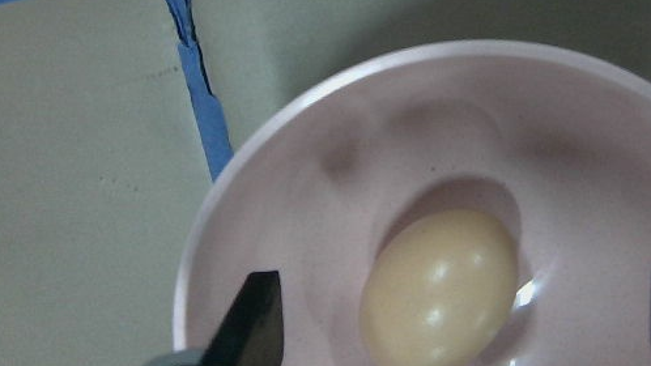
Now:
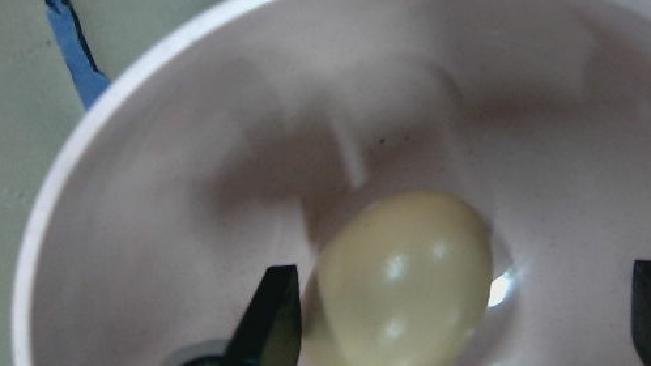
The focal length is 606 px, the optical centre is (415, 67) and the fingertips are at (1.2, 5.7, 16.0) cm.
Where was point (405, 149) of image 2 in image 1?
[451, 176]
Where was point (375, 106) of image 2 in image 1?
[430, 142]
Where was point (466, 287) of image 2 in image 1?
[494, 291]
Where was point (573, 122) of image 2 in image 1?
[590, 166]
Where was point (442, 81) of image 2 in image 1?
[486, 125]
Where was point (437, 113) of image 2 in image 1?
[480, 149]
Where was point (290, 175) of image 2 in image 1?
[360, 190]
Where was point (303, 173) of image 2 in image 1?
[370, 189]
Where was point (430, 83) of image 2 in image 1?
[476, 125]
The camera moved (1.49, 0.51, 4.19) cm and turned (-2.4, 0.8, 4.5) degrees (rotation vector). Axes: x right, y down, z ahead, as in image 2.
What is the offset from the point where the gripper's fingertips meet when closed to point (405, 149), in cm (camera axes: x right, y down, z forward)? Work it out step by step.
In image 1: (451, 176)
Lens distortion: small
With the camera's turn undone = (451, 176) rotated by (2.4, -0.8, -4.5) degrees = (450, 147)
Parallax in x = 450 - 405 = 45 px
Pixels from centre = 450 - 415 = 35 px
Depth = (focal length * move right - pixels from centre * move ahead) / parallax = (606 * 1.49 - 35 * 4.19) / 45 = (902.94 - 146.65) / 45 = 756.29 / 45 = 16.8 cm
Right of the camera = (x - centre x) * depth / focal length = (405 - 415) * 16.8 / 606 = -0.3 cm
Down from the camera = (y - centre y) * depth / focal length = (149 - 67) * 16.8 / 606 = 2.3 cm
Offset = (right, down, depth) - fingertips = (-0.3, 2.3, 16.8) - (1.2, 5.7, 16.0) = (-1.5, -3.4, 0.8) cm
Is that point where the fingertips would close? no
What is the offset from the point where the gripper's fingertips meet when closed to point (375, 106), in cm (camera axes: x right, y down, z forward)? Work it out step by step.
In image 1: (430, 142)
Lens distortion: small
With the camera's turn undone = (430, 142) rotated by (2.4, -0.8, -4.5) degrees = (426, 115)
Parallax in x = 426 - 375 = 51 px
Pixels from centre = 426 - 415 = 11 px
Depth = (focal length * move right - pixels from centre * move ahead) / parallax = (606 * 1.49 - 11 * 4.19) / 51 = (902.94 - 46.09) / 51 = 856.85 / 51 = 16.8 cm
Right of the camera = (x - centre x) * depth / focal length = (375 - 415) * 16.8 / 606 = -1.1 cm
Down from the camera = (y - centre y) * depth / focal length = (106 - 67) * 16.8 / 606 = 1.1 cm
Offset = (right, down, depth) - fingertips = (-1.1, 1.1, 16.8) - (1.2, 5.7, 16.0) = (-2.3, -4.6, 0.8) cm
Is that point where the fingertips would close? no
